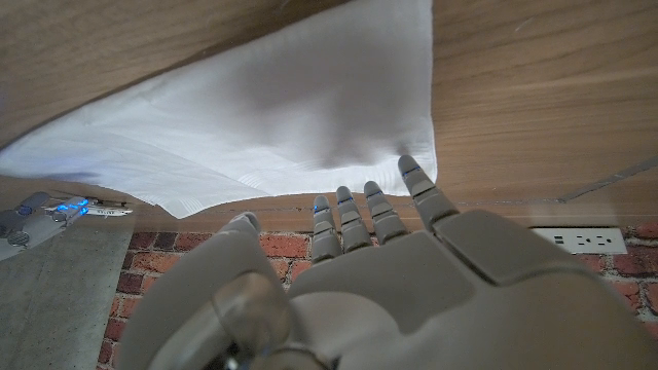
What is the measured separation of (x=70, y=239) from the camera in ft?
2.508

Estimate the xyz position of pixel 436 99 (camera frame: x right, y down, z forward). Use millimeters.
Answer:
(68, -51, 138)

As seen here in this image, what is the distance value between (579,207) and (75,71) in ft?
1.827

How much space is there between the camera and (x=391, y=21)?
0.094 meters

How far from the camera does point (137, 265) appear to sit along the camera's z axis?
0.811 metres

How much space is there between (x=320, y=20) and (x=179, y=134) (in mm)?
147

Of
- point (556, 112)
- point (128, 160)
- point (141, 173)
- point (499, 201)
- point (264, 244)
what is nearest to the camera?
point (556, 112)

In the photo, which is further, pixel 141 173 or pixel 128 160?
pixel 141 173

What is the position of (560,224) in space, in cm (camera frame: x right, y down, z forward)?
(45.2, 5.9, 43.6)

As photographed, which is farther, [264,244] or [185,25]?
[264,244]

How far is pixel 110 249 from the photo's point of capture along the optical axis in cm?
87.2

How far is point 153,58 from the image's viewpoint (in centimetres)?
11.8

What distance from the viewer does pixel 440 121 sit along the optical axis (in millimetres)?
158

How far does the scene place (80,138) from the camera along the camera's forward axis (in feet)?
0.652

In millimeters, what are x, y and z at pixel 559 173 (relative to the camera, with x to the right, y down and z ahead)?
(236, -16, 229)

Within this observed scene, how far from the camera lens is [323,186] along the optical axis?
27.0 centimetres

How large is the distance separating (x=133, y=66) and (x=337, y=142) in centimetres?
13.0

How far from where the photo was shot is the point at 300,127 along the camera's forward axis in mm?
164

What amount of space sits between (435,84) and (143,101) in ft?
0.591

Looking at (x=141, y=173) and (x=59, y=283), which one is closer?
(x=141, y=173)

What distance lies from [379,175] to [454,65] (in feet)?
0.385

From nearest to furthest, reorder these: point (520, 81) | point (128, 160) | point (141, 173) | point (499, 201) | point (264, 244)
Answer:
point (520, 81), point (128, 160), point (141, 173), point (499, 201), point (264, 244)

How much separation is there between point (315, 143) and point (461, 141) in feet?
0.380
